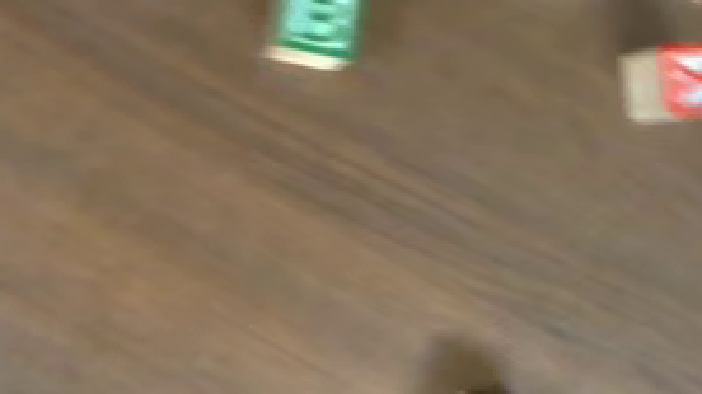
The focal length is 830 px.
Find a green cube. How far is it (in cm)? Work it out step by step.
Position in the image: (316, 6)
Opposite edges: (276, 16), (359, 30)
Apparent size = sqrt((359 - 276)^2 + (30 - 16)^2) = 84 px
Real size ≈ 3.4 cm
Depth = focal length * real size / apparent size = 830 * 3.4 / 84 = 33.6 cm
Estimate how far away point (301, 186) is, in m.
0.356
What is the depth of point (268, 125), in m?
0.356
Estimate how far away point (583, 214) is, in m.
0.380
